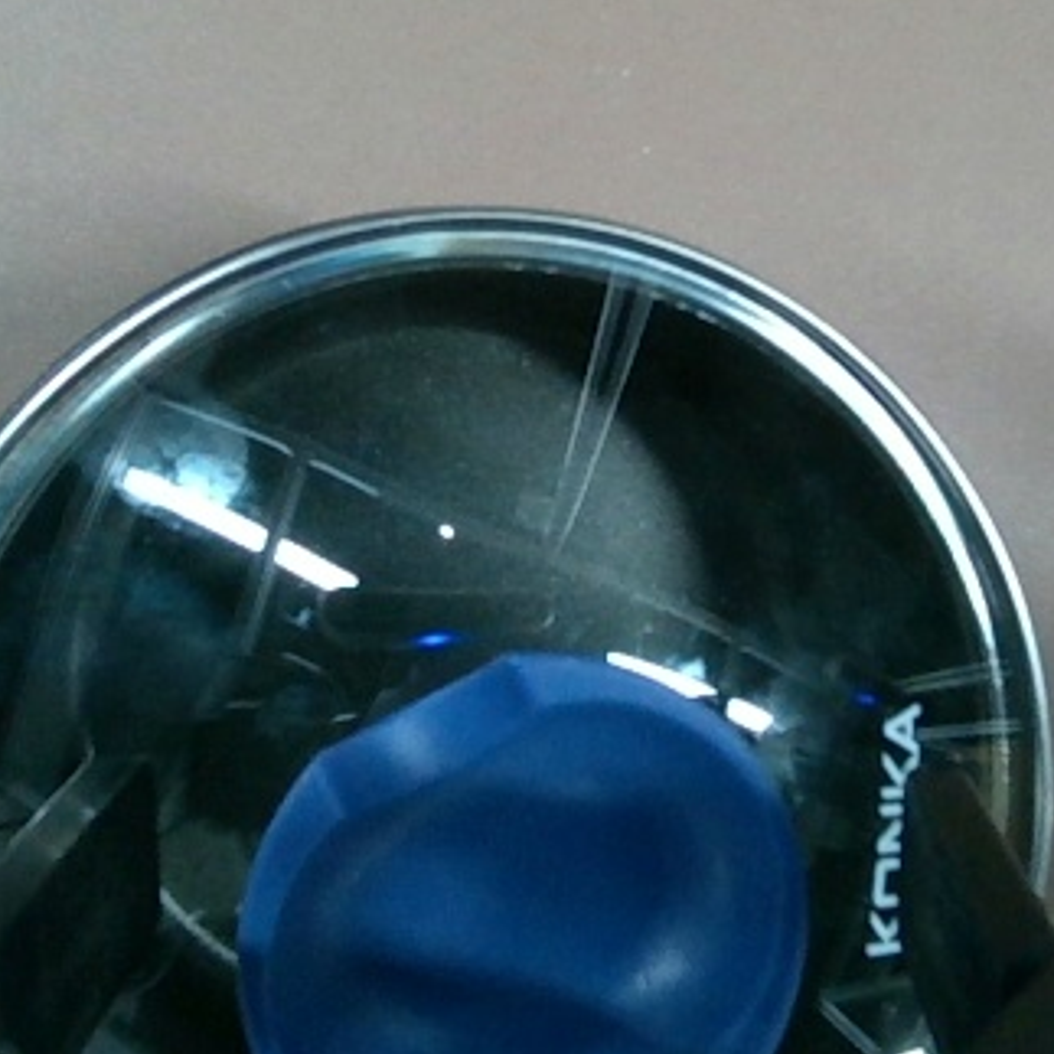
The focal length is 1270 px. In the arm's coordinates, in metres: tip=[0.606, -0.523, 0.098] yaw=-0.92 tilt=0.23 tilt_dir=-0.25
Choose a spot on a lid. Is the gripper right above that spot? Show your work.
Lid: at (399, 448)
Spot straight below the gripper: (531, 841)
Error right in the image ≈ -0.015 m
Error up in the image ≈ 0.052 m
Image right, in the arm's axes = (cos(yaw), sin(yaw)) = (cos(-0.92), sin(-0.92)) = (0.606, -0.796)
Image up, in the arm's axes = (-sin(yaw), cos(yaw)) = (0.796, 0.606)
Move = error right * image right + error up * image up = -0.015 * (0.606, -0.796) + 0.052 * (0.796, 0.606) = (0.032, 0.043) m
Goal = tip + move = (0.606, -0.523) + (0.032, 0.043) = (0.638, -0.480) m
Distance to move = sqrt(0.032^2 + 0.043^2) = 0.054 m
Lined up (within 0.02 m)? 0.054 >= 0.02, so no
